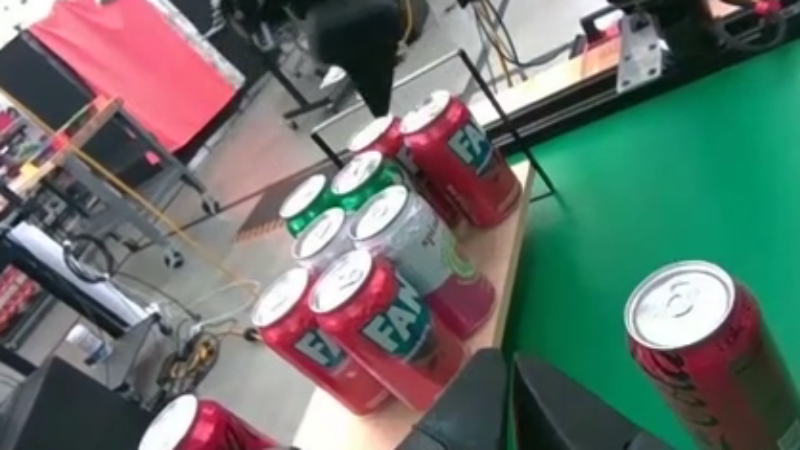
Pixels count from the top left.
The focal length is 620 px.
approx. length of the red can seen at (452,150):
128 millimetres.
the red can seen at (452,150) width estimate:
62 millimetres.
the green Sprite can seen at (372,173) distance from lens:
517 millimetres.
